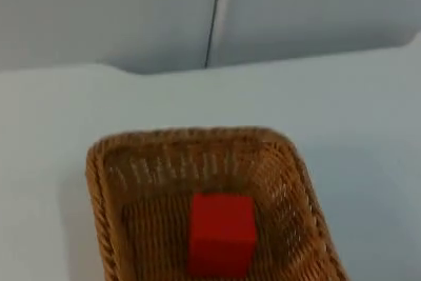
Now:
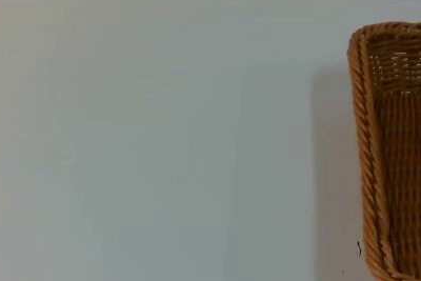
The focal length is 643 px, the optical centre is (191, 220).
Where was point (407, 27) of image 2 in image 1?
[142, 137]
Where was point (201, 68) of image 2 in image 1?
out of view
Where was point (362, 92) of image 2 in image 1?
[104, 223]
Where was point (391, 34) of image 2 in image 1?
[126, 146]
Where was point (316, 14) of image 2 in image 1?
[52, 102]
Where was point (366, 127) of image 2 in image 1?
[113, 270]
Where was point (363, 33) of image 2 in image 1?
[99, 150]
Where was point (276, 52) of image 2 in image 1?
[14, 154]
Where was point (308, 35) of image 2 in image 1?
[47, 129]
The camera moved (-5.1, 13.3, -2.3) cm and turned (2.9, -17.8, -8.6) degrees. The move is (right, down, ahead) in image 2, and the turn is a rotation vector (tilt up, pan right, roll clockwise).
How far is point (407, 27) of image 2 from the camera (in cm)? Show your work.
Match in image 1: (142, 137)
Lens distortion: small
Without the rotation = (142, 137) rotated by (-2.9, 17.8, 8.6) degrees = (355, 177)
Disparity in y = 177 - 27 = 150 px
Pixels from centre = 177 - 220 = -43 px
Depth = (focal length · move down - pixels from centre · move ahead) / disparity = (643 · 13.3 - (-43) · (-2.3)) / 150 = (8551.9 - 98.9) / 150 = 8453 / 150 = 56.4 cm
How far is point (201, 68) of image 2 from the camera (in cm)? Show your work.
Match in image 1: out of view, so can't triangulate
Depth ≈ 65.3 cm
